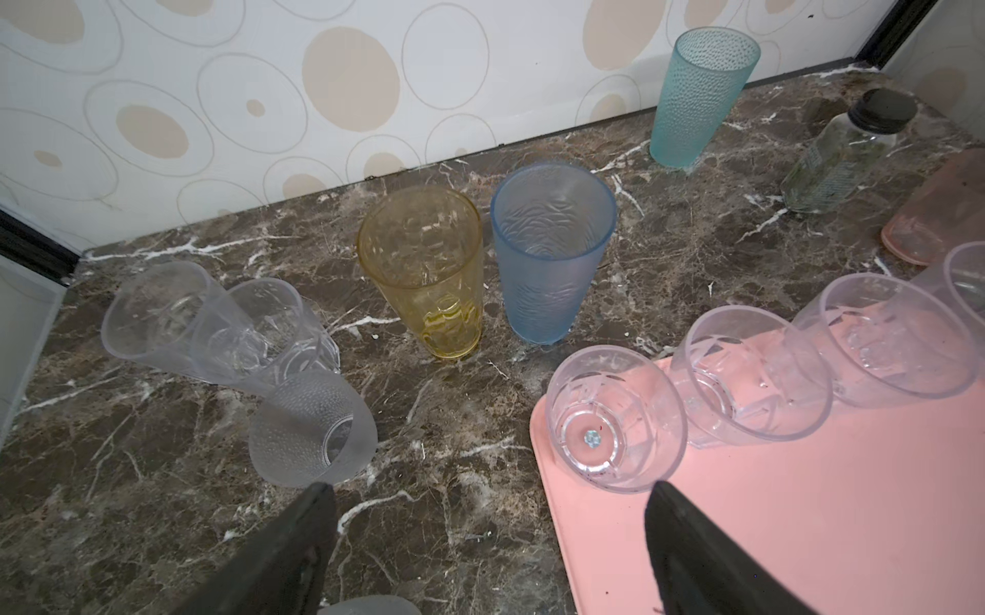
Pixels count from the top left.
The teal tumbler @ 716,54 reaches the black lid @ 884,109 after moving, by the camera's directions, 99 mm right, 93 mm down and 70 mm back.
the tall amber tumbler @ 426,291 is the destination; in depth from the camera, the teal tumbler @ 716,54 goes closer
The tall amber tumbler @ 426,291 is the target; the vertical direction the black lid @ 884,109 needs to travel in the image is down.
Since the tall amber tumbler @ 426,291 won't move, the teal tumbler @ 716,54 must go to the left in the image to meet it.
